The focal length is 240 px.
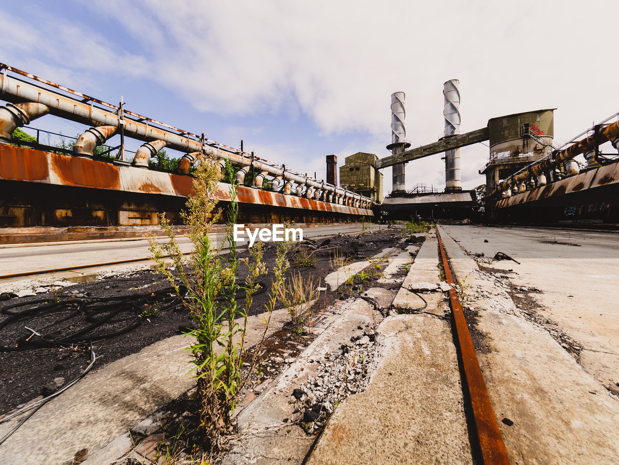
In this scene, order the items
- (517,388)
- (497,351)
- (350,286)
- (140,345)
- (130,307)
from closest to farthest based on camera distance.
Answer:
(517,388)
(497,351)
(140,345)
(130,307)
(350,286)

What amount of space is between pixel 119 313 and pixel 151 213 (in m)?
6.40

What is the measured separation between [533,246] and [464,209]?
25194mm

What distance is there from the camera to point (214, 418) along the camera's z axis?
36.9 inches

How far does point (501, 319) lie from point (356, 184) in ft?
126

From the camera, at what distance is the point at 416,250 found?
19.7ft

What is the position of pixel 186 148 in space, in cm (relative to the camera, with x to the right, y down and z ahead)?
(-483, -331, 932)

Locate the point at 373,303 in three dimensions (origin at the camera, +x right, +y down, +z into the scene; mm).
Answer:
(649, 728, 2414)

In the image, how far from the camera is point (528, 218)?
16594 mm

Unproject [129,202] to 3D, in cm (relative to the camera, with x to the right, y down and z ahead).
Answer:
(-534, -90, 703)

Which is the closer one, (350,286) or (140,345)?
(140,345)

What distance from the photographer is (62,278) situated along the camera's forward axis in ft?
10.2

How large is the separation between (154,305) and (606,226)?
1627 cm

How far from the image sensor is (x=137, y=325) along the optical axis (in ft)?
6.57

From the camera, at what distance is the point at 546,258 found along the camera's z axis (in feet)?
14.0

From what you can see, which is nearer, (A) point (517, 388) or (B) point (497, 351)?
(A) point (517, 388)

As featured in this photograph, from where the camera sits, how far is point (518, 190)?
18.0 meters

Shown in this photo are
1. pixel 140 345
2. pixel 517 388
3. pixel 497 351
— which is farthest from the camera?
pixel 140 345

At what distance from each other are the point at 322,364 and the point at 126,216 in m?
7.93

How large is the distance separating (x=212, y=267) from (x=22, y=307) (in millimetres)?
2584

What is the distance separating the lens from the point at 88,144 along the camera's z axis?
6320mm

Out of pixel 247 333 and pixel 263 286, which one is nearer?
pixel 247 333

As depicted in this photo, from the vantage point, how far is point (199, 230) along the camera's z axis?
1193 millimetres
